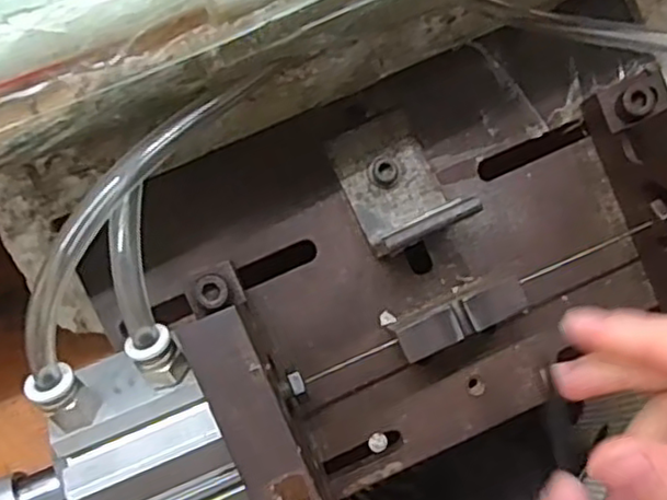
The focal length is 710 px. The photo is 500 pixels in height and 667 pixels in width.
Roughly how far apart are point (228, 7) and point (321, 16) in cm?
2.7

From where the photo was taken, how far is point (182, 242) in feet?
0.929

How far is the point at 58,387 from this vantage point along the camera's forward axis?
216mm

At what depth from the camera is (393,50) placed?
309 mm

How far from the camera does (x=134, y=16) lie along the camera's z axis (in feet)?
0.661

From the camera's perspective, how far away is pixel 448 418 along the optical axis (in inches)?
11.23

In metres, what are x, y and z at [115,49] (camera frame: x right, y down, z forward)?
(-0.058, -0.053, 0.204)

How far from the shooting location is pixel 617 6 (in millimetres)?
296

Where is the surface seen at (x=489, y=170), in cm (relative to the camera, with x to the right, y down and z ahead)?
(6.4, -3.1, 29.1)

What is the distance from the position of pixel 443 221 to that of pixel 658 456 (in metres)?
0.101

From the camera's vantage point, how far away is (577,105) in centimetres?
29.3

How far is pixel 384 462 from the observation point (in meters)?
0.285

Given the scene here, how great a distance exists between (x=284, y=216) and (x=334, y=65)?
0.225 ft

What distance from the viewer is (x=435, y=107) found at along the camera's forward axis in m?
0.292

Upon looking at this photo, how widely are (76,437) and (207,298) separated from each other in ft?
0.213

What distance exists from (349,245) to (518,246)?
0.069 m

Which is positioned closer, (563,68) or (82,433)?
(82,433)

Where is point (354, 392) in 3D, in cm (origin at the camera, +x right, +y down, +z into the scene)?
(0.9, 5.8, 28.4)

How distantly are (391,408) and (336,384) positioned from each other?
25mm
